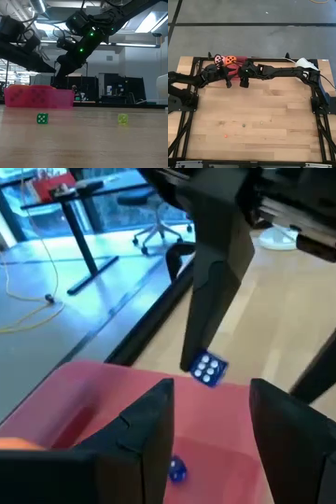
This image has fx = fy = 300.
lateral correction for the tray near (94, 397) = left
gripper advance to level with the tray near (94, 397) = 14.1 cm
